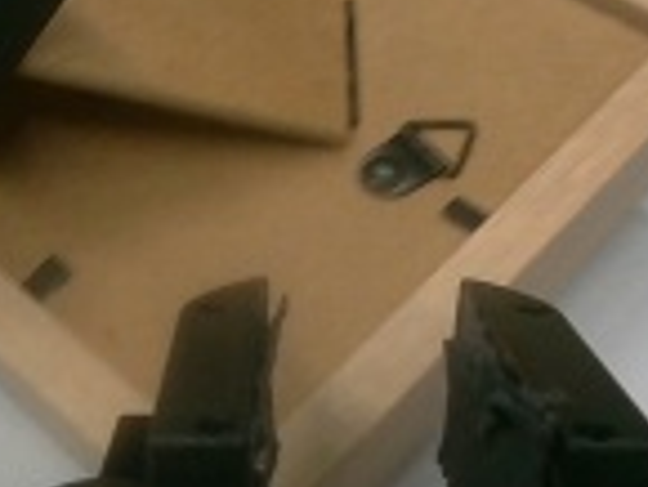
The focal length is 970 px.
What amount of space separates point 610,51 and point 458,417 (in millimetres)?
92

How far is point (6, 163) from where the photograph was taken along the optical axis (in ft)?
0.508

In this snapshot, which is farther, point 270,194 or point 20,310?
point 270,194

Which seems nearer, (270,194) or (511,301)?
(511,301)

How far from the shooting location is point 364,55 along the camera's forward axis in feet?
0.553

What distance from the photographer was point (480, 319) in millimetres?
93

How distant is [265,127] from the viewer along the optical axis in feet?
0.521

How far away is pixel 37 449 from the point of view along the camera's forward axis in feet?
0.490

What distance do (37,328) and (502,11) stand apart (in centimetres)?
9.9

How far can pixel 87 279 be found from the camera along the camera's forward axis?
0.444 ft

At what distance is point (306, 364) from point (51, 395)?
3.1cm

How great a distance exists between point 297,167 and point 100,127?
0.110 feet

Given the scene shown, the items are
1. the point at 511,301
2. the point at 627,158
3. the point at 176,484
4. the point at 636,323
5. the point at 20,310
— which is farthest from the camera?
the point at 636,323

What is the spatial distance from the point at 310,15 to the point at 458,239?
1.98 inches

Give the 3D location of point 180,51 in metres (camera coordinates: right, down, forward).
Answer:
(-0.022, -0.029, 0.148)

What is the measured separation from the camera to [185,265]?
0.138 meters

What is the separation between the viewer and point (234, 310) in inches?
3.69

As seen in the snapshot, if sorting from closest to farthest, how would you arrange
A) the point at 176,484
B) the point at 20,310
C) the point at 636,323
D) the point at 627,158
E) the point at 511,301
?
the point at 176,484 < the point at 511,301 < the point at 20,310 < the point at 627,158 < the point at 636,323

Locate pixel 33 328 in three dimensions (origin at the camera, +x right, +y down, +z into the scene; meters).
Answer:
(-0.036, 0.011, 0.119)

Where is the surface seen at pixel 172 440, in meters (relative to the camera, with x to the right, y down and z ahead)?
(-0.012, 0.015, 0.072)

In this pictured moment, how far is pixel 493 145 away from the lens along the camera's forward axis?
157 millimetres

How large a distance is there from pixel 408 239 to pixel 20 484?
0.070m

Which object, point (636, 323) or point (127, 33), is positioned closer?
point (127, 33)
